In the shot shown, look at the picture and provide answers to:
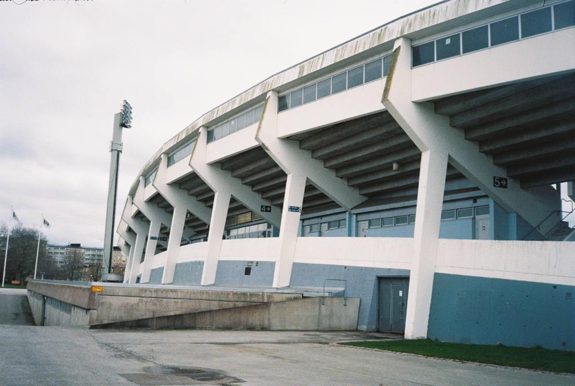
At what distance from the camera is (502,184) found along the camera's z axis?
72.1 feet

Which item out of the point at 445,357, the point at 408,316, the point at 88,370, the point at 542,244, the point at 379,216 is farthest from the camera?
the point at 379,216

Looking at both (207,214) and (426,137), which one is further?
(207,214)

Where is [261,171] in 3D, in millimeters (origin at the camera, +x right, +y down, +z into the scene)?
(-1626, -1368, 32375)

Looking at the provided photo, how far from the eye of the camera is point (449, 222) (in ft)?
83.5

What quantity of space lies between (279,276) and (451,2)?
1531 cm

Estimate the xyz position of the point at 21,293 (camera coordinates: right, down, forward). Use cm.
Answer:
(-3253, 1224, 6238)

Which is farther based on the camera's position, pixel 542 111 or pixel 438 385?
pixel 542 111

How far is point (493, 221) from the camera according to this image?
22.7 m

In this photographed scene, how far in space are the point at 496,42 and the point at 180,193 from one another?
3041cm

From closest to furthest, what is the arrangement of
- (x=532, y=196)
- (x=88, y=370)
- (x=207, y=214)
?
(x=88, y=370)
(x=532, y=196)
(x=207, y=214)

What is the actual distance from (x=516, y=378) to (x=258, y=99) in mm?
20914

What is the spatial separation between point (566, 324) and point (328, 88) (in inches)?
533

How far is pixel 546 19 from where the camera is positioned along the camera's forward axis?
1567 centimetres

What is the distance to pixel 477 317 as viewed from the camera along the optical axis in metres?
17.7

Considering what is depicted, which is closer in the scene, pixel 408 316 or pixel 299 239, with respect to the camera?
pixel 408 316

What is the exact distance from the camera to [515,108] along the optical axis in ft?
59.9

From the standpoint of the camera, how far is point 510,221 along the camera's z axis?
895 inches

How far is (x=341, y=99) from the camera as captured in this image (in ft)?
73.6

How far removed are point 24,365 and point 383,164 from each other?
20.6 meters

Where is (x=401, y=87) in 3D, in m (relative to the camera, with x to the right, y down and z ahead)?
(4.24, -3.92, 19.00)

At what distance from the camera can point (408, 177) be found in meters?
27.4

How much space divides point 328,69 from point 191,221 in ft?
111
